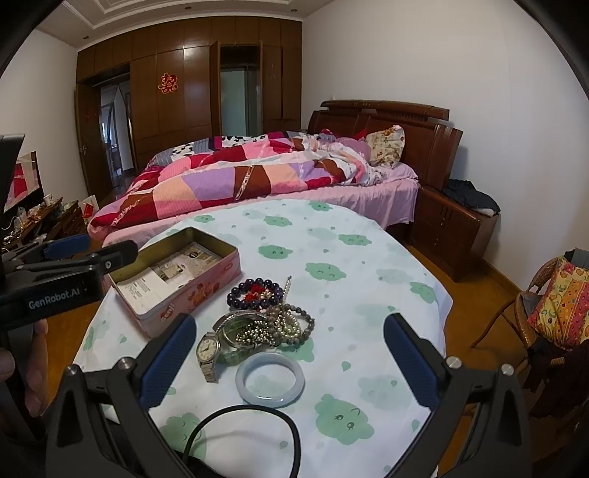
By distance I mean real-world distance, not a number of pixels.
Straight-line distance, point (366, 86) to point (159, 351): two hundred sixty-nine centimetres.
The camera is separated from point (243, 296) by thirty-four centimetres.
By my estimate, point (281, 95) is two hundred ninety-three centimetres from the camera.
Of point (159, 351) and point (366, 86), the camera is closer to point (159, 351).
In camera coordinates, point (338, 178) has a depth of one hundred twenty-four centimetres.
As the crow flies, point (243, 296) to point (206, 425) is twenty centimetres.
